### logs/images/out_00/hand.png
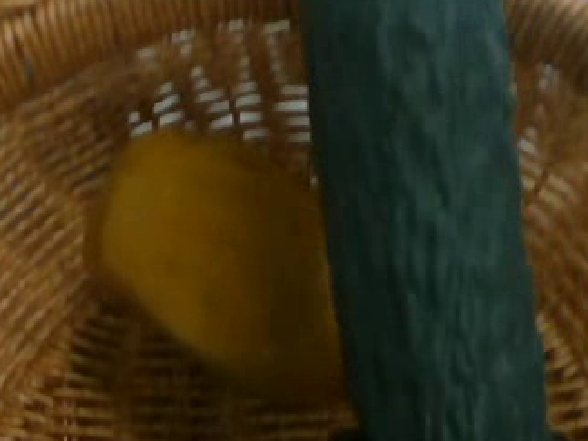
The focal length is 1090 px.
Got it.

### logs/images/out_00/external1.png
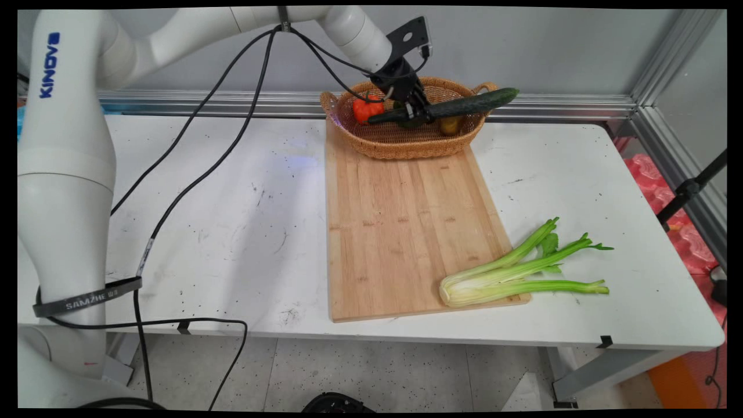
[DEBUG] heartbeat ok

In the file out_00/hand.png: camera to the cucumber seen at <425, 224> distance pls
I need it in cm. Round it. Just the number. 14
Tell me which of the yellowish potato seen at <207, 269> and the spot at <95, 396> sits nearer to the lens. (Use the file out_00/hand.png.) yellowish potato seen at <207, 269>
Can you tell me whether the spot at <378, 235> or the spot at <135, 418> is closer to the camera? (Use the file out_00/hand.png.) spot at <378, 235>
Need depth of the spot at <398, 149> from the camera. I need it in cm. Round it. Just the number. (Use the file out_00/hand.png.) 15
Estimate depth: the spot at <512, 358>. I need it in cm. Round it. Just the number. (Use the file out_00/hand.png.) 15
